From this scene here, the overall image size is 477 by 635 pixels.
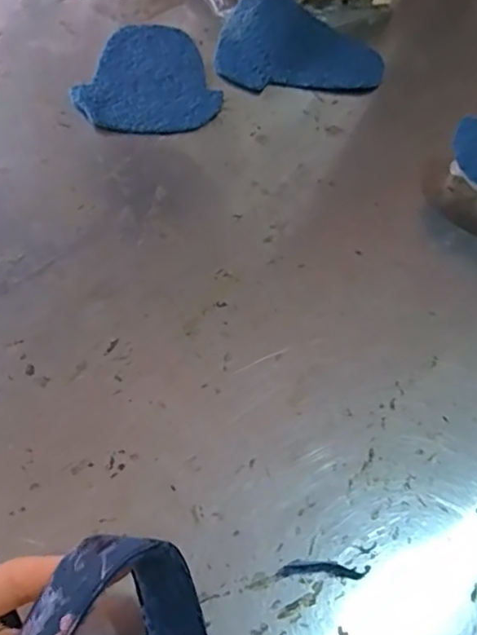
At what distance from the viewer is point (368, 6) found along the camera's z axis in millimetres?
623

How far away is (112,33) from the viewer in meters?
0.57

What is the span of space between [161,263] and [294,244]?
3.86 inches

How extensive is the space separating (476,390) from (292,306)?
0.13 metres

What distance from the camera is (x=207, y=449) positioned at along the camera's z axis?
321mm

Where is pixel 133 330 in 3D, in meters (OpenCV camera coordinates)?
(-0.069, 0.009, 0.366)

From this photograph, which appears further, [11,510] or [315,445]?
[315,445]

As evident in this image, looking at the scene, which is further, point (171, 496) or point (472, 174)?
point (472, 174)

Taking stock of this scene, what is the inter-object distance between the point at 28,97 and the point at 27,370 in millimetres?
286

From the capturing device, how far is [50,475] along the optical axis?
306mm

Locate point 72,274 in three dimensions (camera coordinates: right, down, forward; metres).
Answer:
(-0.116, -0.030, 0.392)

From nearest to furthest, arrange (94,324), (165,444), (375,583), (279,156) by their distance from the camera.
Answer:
1. (375,583)
2. (165,444)
3. (94,324)
4. (279,156)

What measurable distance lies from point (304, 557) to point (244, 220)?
9.55 inches

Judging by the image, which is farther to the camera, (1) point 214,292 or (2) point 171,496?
(1) point 214,292

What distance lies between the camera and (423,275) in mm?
410

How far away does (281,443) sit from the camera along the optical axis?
32.7 cm

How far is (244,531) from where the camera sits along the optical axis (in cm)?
29.5

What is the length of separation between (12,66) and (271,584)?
20.08 inches

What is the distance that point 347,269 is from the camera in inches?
16.08

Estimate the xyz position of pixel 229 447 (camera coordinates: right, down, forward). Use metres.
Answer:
(-0.005, 0.075, 0.322)

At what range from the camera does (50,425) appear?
32.3cm

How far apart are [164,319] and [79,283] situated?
0.222 ft

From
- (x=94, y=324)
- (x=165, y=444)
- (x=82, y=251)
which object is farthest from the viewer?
(x=82, y=251)
